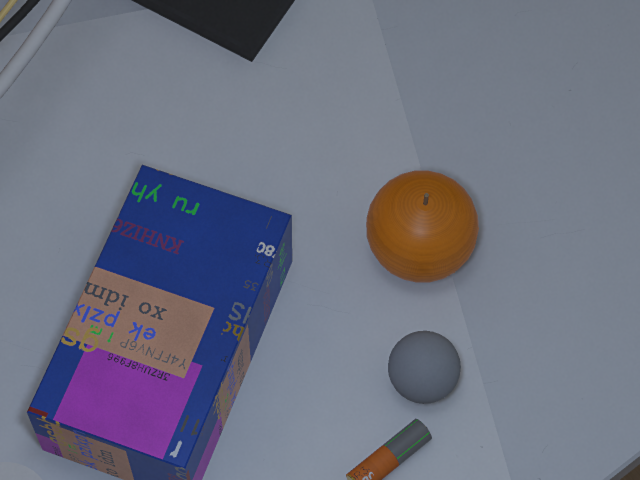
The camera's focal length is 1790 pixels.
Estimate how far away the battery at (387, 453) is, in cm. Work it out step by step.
Actual span ≈ 1.4 cm
Opposite edges: (381, 446), (397, 466)
Span in the image = √((397 - 381)² + (466 - 446)²) = 26 px
Depth = focal length · actual span / span in the image = 1790 · 1.4 / 26 = 96.4 cm
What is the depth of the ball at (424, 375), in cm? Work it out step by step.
Actual span ≈ 3.9 cm
Opposite edges: (424, 331), (424, 403)
Span in the image = 403 - 331 = 72 px
Depth = focal length · actual span / span in the image = 1790 · 3.9 / 72 = 97.0 cm
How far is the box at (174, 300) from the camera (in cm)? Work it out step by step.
Actual span ≈ 16.3 cm
Opposite edges: (104, 471), (220, 191)
Span in the image = √((220 - 104)² + (471 - 191)²) = 303 px
Depth = focal length · actual span / span in the image = 1790 · 16.3 / 303 = 96.3 cm
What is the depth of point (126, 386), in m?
0.926
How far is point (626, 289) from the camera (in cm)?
102.1
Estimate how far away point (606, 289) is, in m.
1.021
